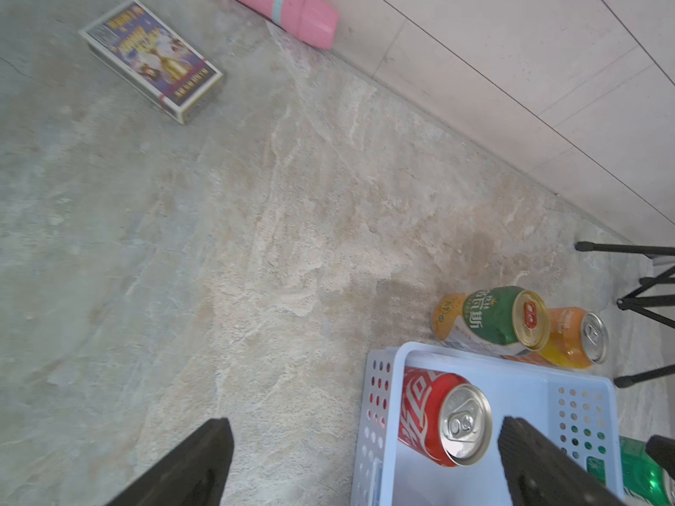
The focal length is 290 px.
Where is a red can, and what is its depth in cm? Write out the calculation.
Location: (447, 411)
Endpoints: (400, 413), (491, 425)
Size in pixels = √((491 - 400)² + (425 - 413)²) = 92 px
Real size ≈ 7.1 cm
Distance from the camera = focal length · real size / size in pixels = 290 · 7.1 / 92 = 22.4 cm
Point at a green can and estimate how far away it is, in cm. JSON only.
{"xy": [502, 323], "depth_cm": 27.2}
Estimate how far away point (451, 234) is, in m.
0.400
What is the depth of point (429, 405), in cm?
21.6
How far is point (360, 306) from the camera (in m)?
0.319
